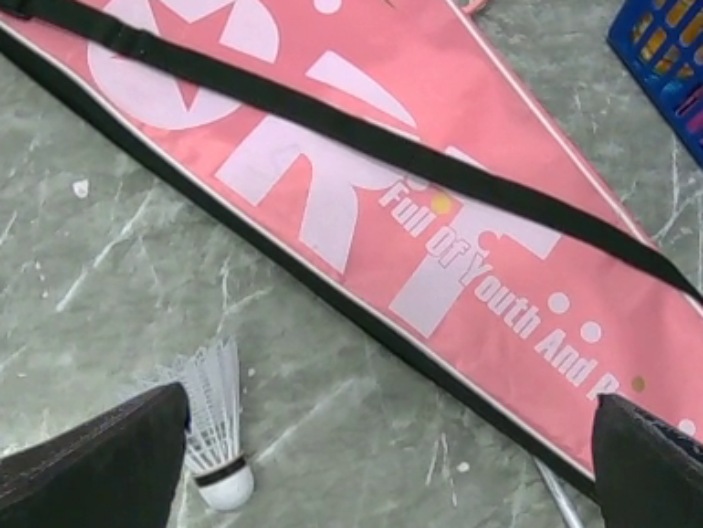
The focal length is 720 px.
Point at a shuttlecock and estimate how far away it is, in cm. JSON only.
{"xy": [209, 375], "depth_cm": 37.1}
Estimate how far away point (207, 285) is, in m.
0.388
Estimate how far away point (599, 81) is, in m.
0.503
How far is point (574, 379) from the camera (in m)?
0.396
